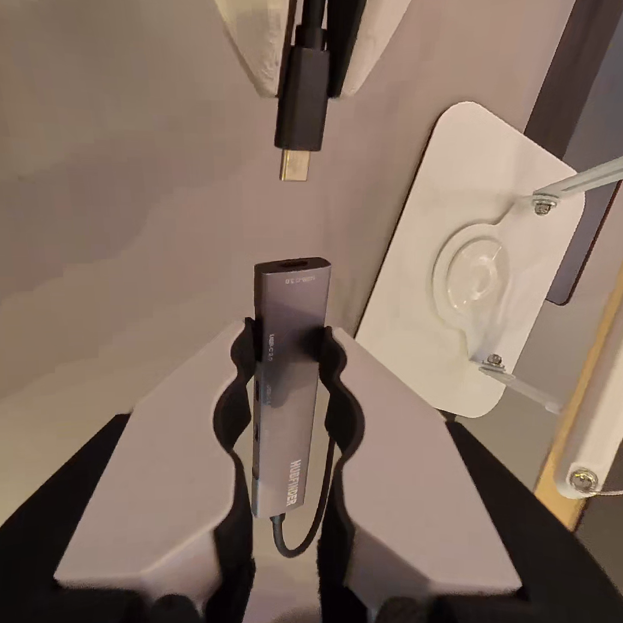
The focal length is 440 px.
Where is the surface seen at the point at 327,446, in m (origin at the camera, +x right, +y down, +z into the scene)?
(0.012, 0.118, 0.357)

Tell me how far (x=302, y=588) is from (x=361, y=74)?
40.0cm

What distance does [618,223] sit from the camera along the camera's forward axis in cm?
44.1

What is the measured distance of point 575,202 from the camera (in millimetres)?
411

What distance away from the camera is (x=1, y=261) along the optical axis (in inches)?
10.15

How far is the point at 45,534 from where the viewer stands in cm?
6.2

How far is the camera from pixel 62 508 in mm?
66

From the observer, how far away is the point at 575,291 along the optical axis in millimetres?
435

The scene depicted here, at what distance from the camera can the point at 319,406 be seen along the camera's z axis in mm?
349

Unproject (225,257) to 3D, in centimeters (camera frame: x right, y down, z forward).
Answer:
(-6.1, -3.3, 30.8)

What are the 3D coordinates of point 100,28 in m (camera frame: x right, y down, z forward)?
(-0.120, -0.154, 0.267)

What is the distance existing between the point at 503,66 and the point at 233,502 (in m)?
0.398

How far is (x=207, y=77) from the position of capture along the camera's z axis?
0.957 feet

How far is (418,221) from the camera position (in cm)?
35.7
